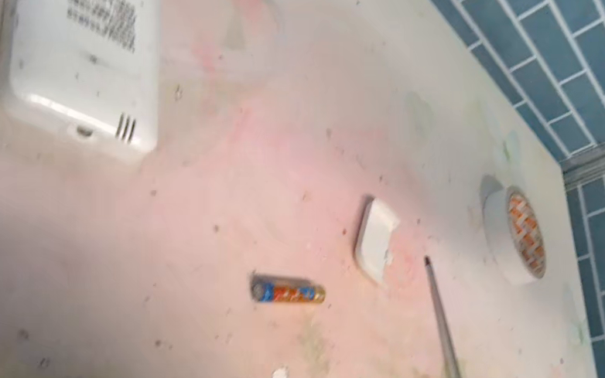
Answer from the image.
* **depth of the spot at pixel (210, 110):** 29cm
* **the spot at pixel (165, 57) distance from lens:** 28cm
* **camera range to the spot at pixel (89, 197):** 22cm
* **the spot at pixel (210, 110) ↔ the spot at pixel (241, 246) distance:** 7cm
